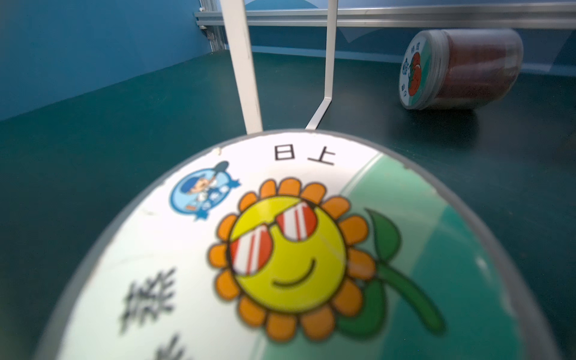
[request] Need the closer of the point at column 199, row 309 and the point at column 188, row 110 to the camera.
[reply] The point at column 199, row 309
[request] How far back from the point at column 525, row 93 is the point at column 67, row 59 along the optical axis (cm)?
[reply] 5.6 cm
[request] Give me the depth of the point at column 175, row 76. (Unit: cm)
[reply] 46.7 cm
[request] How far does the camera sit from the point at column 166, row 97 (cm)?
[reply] 36.4 cm
